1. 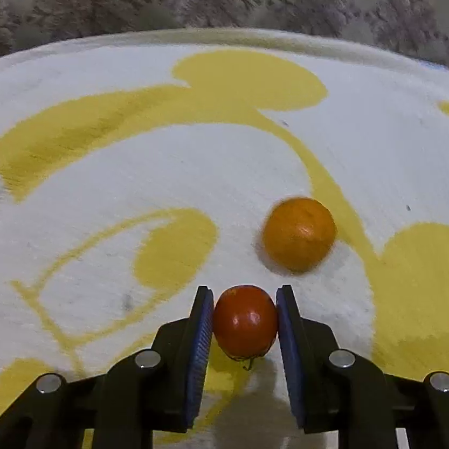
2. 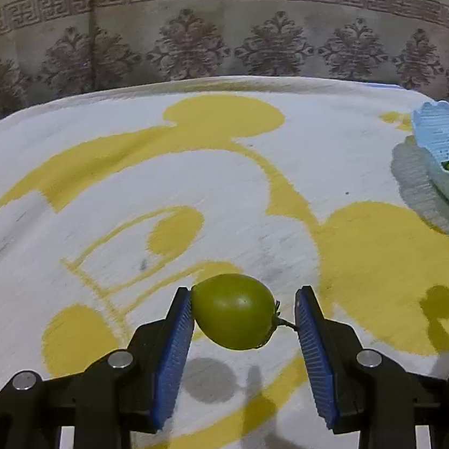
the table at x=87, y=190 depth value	11.2 in
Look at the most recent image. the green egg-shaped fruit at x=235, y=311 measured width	1.1 in
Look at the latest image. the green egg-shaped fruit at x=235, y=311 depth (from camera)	4.2 in
